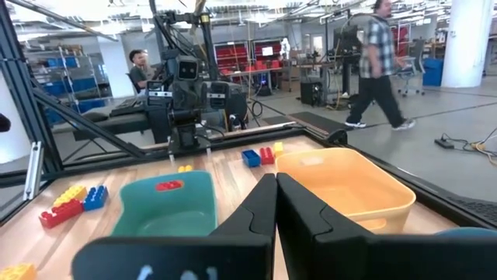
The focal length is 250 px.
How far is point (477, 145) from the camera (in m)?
2.55
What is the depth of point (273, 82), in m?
5.35
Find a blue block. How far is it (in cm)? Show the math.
Position in the image: (94, 202)
Edges: (89, 210), (103, 186)
Apparent size = √((103 − 89)² + (210 − 186)²) = 28 px
Real size ≈ 5.8 cm
Depth = focal length × real size ÷ apparent size = 250 × 5.8 ÷ 28 = 51.8 cm
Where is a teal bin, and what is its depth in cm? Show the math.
Position in the image: (168, 201)
Edges: (122, 203), (215, 203)
Apparent size = 215 − 122 = 93 px
Real size ≈ 14.5 cm
Depth = focal length × real size ÷ apparent size = 250 × 14.5 ÷ 93 = 39.0 cm
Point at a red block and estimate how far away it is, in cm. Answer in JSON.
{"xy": [70, 209], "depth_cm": 47.5}
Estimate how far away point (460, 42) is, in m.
4.70
